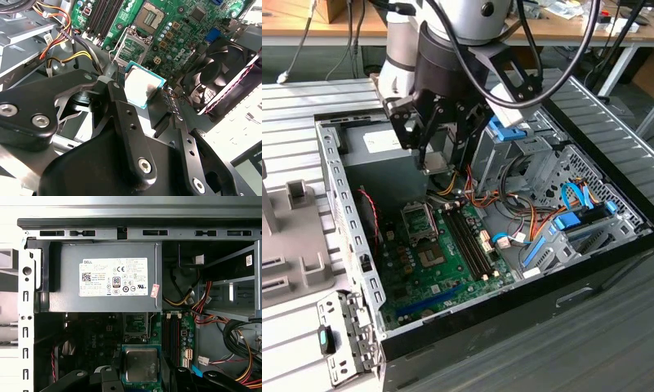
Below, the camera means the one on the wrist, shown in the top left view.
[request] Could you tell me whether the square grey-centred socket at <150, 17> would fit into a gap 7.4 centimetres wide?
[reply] yep
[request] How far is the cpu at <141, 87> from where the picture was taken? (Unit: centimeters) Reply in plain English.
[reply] I'd say 15.0 centimetres.
